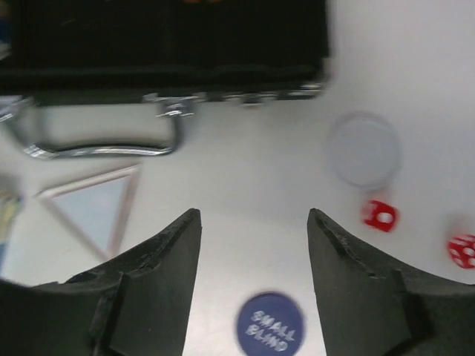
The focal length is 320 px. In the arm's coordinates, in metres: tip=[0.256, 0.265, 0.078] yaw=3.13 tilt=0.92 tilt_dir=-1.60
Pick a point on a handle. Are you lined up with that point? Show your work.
Handle: at (4, 114)
Spot straight below the gripper: (252, 205)
Error right in the image: about -0.150 m
Error up in the image: about 0.056 m
Image right, in the arm's axes = (cos(yaw), sin(yaw)) = (cos(3.13), sin(3.13)) = (-1.000, 0.012)
Image up, in the arm's axes = (-sin(yaw), cos(yaw)) = (-0.012, -1.000)
Move = error right * image right + error up * image up = -0.150 * (-1.000, 0.012) + 0.056 * (-0.012, -1.000) = (0.149, -0.058) m
New position = tip + move = (0.256, 0.265) + (0.149, -0.058) = (0.405, 0.207) m
Length of the move = sqrt(0.149^2 + (-0.058)^2) = 0.160 m
Lined up (within 0.02 m)? 0.160 >= 0.02, so no
